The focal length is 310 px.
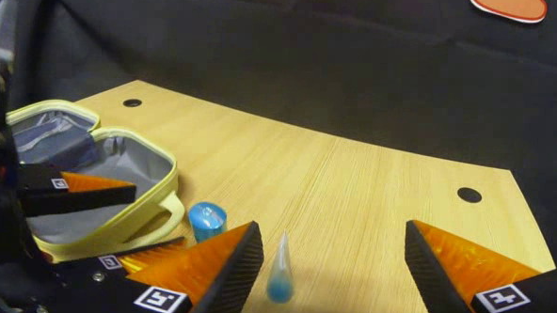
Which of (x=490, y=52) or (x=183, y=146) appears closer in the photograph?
(x=490, y=52)

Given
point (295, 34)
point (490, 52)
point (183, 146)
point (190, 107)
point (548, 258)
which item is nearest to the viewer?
point (548, 258)

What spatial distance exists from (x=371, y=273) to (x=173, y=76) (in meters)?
0.692

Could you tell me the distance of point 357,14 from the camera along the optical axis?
1.547 ft

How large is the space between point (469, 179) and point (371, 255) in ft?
1.020

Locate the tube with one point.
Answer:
[280,274]

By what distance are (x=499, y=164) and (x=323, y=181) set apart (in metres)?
0.404

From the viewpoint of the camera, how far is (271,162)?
58.7 cm

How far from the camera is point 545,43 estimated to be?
348mm

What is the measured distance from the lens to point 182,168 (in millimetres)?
546

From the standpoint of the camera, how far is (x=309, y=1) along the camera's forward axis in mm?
489

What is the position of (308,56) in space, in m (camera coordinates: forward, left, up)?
(0.569, -0.056, 0.222)

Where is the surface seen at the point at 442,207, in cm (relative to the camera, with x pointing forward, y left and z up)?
(48.2, -28.2, -11.6)

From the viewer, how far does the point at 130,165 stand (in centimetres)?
51.2

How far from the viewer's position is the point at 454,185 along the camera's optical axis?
53.1cm

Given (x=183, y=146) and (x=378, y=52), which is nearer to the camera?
(x=378, y=52)

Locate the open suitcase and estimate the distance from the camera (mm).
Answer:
(161, 167), 472 mm

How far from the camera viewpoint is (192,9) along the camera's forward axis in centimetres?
60.2

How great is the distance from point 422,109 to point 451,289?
1.753ft

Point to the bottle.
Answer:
(207, 221)
